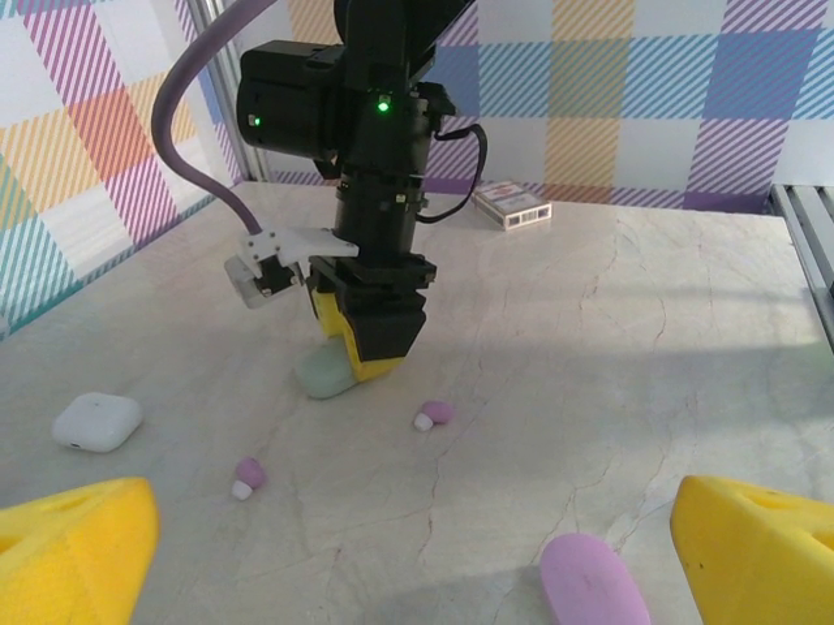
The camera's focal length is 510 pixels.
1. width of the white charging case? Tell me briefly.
Just about 0.054 meters.
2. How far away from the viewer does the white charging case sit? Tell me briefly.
Roughly 0.368 meters from the viewpoint.
